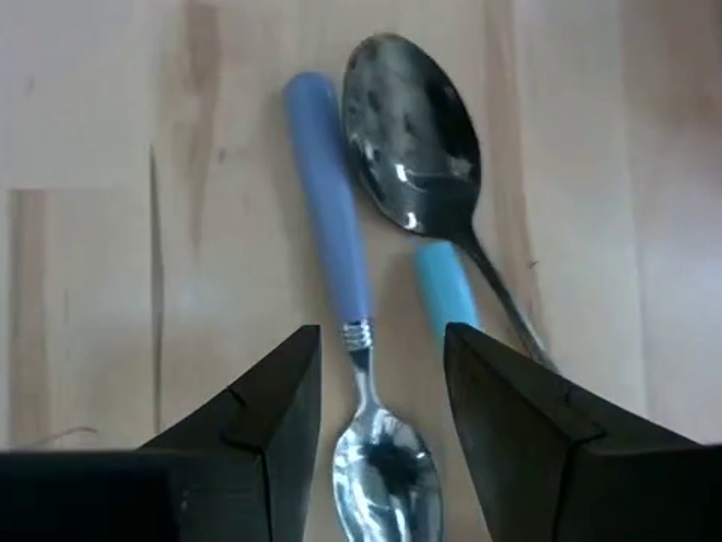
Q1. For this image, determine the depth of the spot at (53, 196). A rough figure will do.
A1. 6 in

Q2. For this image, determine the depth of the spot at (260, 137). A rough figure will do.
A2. 7 in

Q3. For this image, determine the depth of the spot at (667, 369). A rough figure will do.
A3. 7 in

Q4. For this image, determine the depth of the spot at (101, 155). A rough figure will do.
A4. 6 in

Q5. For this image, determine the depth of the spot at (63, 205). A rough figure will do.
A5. 6 in

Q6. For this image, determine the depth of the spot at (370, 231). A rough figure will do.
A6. 7 in

